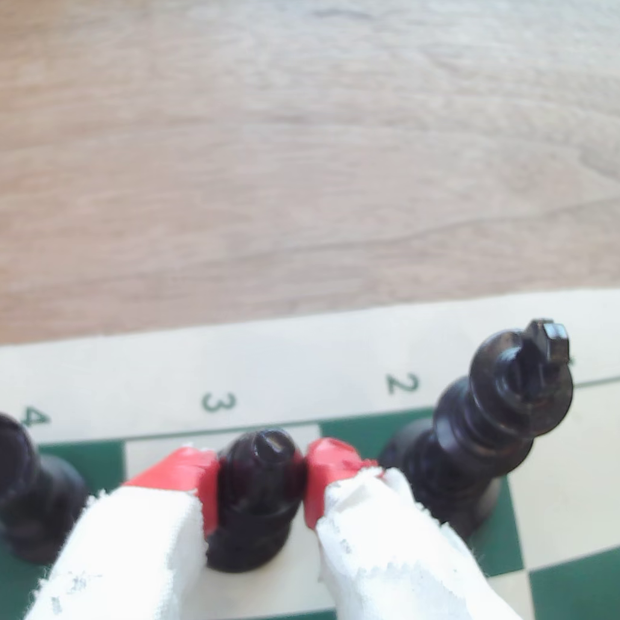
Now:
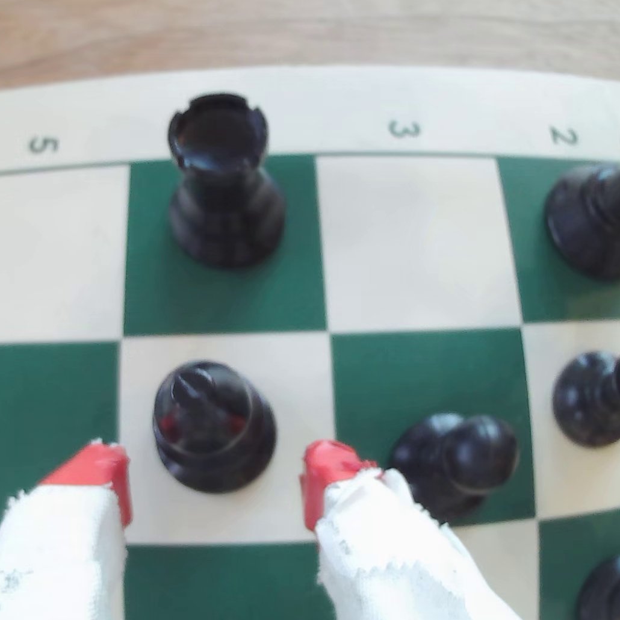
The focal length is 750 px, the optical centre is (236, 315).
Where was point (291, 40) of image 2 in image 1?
[107, 305]
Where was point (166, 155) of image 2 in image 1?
out of view
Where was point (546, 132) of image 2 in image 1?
[381, 382]
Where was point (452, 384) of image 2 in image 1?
out of view
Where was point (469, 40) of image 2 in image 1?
[301, 280]
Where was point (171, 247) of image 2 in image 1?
out of view
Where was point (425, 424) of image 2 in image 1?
out of view
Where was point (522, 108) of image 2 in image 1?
[355, 357]
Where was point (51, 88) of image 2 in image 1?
out of view
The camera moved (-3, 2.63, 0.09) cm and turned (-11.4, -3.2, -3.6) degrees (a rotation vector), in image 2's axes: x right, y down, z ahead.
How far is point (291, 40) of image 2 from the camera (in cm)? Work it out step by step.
In image 1: (107, 305)
Lens distortion: too large to triangulate
Depth by eye ≈ 15.6 cm
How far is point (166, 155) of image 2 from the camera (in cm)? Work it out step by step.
In image 1: out of view, so can't triangulate
Depth by eye ≈ 14.7 cm
